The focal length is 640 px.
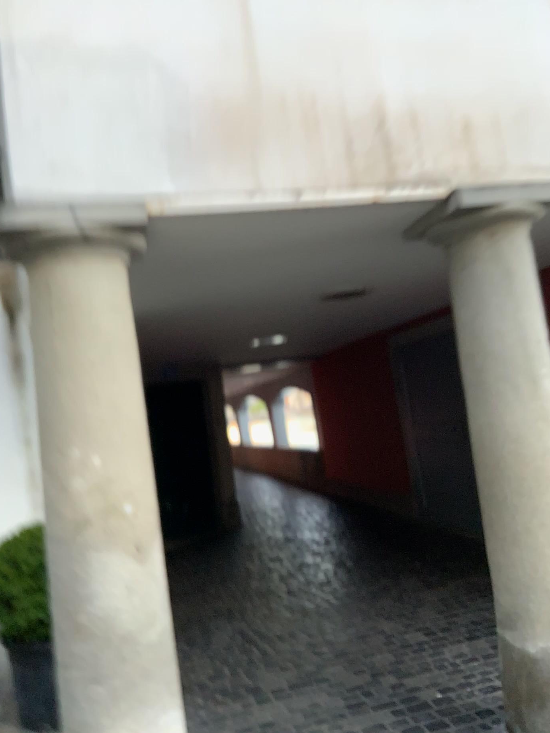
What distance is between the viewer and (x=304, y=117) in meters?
2.39

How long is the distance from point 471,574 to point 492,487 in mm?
2354

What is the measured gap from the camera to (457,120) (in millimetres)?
2536

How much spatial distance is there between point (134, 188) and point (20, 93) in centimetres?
49

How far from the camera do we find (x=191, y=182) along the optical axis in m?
2.25

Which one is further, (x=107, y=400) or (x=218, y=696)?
(x=218, y=696)

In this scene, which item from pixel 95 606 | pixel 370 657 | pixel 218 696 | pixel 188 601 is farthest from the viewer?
pixel 188 601

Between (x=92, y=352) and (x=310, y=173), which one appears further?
(x=310, y=173)

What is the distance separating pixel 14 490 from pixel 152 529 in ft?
7.37

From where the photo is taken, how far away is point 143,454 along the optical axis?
2223 mm

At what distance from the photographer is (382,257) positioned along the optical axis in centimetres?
366

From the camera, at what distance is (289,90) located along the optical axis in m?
2.38

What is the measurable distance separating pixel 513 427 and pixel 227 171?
4.83 ft

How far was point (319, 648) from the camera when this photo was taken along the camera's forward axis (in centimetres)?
363

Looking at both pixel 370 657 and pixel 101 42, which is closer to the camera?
pixel 101 42

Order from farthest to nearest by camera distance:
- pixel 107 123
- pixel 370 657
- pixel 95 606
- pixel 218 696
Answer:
pixel 370 657 → pixel 218 696 → pixel 107 123 → pixel 95 606

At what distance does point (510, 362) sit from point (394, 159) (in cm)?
91

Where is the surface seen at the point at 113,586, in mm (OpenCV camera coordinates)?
(-519, 705, 2070)

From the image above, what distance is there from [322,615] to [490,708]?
1.45m

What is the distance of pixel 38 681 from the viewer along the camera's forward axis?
312 cm

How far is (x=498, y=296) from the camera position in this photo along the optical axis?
101 inches

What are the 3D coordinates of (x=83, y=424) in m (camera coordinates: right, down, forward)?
(-0.62, 0.19, 2.09)

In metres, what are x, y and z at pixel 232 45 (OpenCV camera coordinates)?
(-0.15, -1.18, 2.35)
